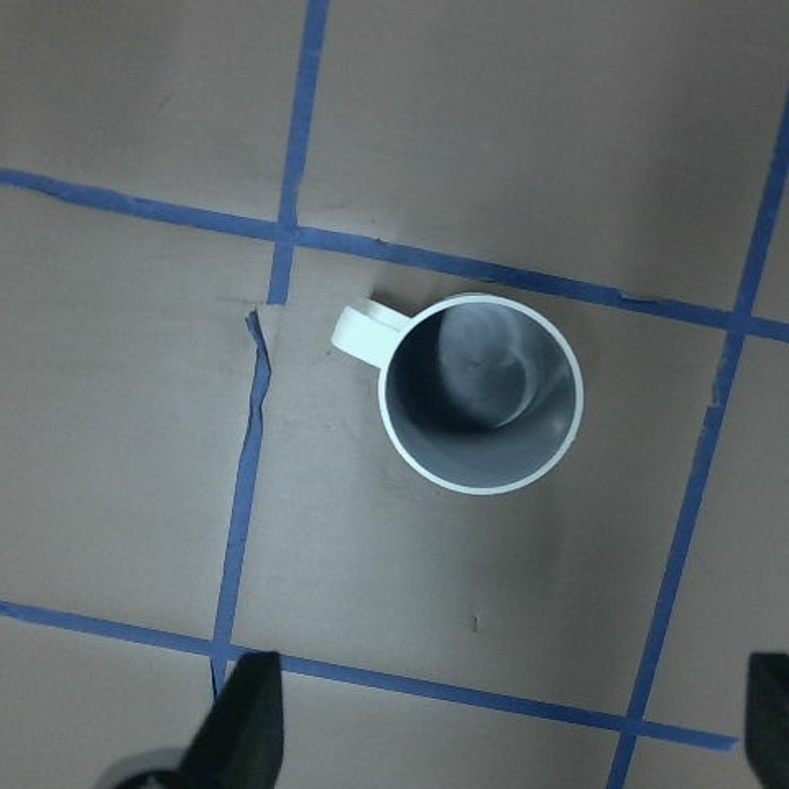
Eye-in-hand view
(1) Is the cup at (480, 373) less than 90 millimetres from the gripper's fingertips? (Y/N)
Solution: N
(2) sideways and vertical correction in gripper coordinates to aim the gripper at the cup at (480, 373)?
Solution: right 1 millimetre, then up 45 millimetres
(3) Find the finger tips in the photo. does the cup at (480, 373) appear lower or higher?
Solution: higher
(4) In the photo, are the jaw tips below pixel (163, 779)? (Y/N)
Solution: N
